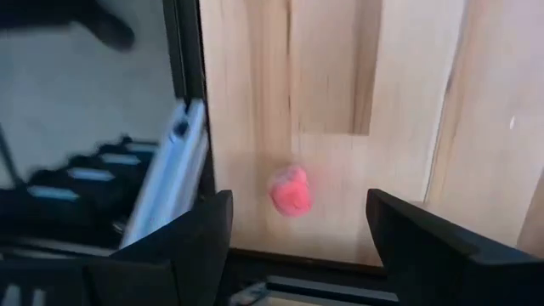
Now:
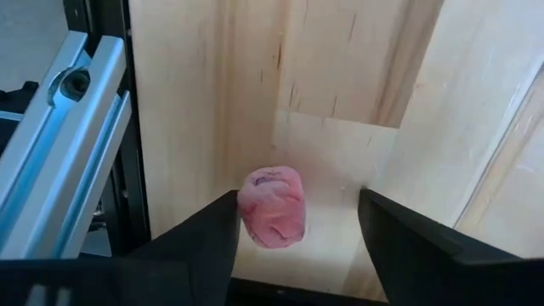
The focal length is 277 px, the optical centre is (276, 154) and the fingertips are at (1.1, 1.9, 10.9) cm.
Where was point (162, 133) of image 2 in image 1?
[225, 152]
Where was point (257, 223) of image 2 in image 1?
[278, 199]
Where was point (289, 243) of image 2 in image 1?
[302, 212]
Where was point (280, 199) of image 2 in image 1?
[291, 182]
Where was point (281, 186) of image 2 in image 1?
[292, 175]
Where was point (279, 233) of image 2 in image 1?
[293, 204]
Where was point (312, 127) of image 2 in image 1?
[314, 142]
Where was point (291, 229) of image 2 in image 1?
[300, 201]
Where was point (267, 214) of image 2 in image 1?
[284, 192]
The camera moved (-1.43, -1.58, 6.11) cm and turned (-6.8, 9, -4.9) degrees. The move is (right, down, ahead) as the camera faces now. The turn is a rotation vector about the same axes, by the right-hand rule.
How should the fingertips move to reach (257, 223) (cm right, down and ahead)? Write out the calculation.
Same point in image 1: (278, 199)
Lens distortion: small
Corrected for the turn = (278, 199) rotated by (6.8, -9, 4.9) degrees = (232, 164)
Parallax in y = 164 - 223 = -59 px
Pixels from centre = 164 - 154 = 10 px
Depth = (focal length × move down - pixels from centre × move ahead) / parallax = (277 × (-1.58) - 10 × 6.11) / (-59) = (-437.66 - 61.1) / (-59) = -498.76 / (-59) = 8.5 cm
Right of the camera = (x - centre x) × depth / focal length = (257 - 276) × 8.5 / 277 = -0.6 cm
Down from the camera = (y - centre y) × depth / focal length = (223 - 154) × 8.5 / 277 = 2.1 cm
Offset = (right, down, depth) - fingertips = (-0.6, 2.1, 8.5) - (1.1, 1.9, 10.9) = (-1.7, 0.2, -2.4) cm
Between the fingers? yes
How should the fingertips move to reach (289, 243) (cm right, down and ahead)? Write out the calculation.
Same point in image 1: (302, 212)
Lens distortion: small
Corrected for the turn = (302, 212) rotated by (6.8, -9, 4.9) degrees = (255, 178)
Parallax in y = 178 - 243 = -65 px
Pixels from centre = 178 - 154 = 24 px
Depth = (focal length × move down - pixels from centre × move ahead) / parallax = (277 × (-1.58) - 24 × 6.11) / (-65) = (-437.66 - 146.64) / (-65) = -584.3 / (-65) = 9.0 cm
Right of the camera = (x - centre x) × depth / focal length = (289 - 276) × 9.0 / 277 = 0.4 cm
Down from the camera = (y - centre y) × depth / focal length = (243 - 154) × 9.0 / 277 = 2.9 cm
Offset = (right, down, depth) - fingertips = (0.4, 2.9, 9.0) - (1.1, 1.9, 10.9) = (-0.7, 1.0, -1.9) cm
Between the fingers? yes
